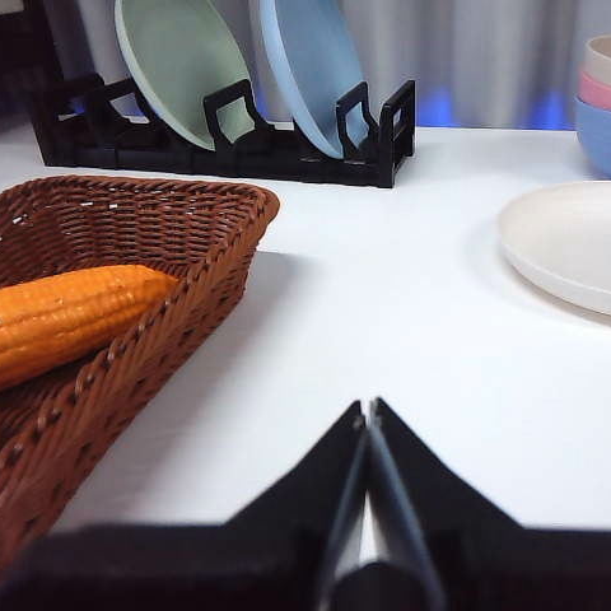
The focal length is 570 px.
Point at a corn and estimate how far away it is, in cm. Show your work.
Location: (47, 322)
Endpoints: (50, 276), (75, 359)
Apparent size = √((75 − 50)² + (359 − 276)²) = 87 px
True size ≈ 4.7 cm
Depth = focal length × true size ÷ apparent size = 570 × 4.7 ÷ 87 = 30.8 cm
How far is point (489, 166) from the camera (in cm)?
62.7
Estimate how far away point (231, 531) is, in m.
0.06
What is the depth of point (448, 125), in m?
0.78
